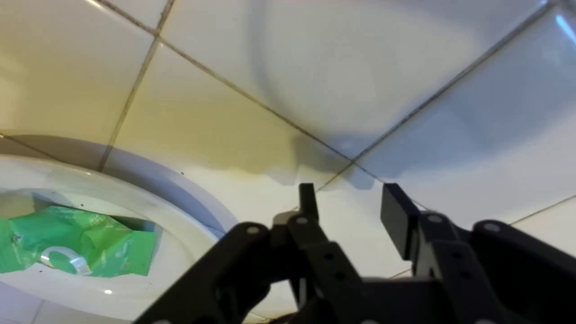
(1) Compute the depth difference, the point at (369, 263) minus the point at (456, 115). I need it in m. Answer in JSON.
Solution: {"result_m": 0.094}
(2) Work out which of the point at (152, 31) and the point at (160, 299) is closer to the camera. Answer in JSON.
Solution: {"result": "point at (160, 299)"}
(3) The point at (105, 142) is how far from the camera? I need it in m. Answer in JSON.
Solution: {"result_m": 0.182}
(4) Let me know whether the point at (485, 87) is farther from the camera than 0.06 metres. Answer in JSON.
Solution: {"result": true}
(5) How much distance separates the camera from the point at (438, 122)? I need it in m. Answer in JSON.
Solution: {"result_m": 0.155}
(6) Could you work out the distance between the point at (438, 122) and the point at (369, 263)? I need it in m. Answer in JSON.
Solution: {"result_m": 0.131}
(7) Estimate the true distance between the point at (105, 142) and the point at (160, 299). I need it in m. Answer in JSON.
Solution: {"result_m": 0.125}
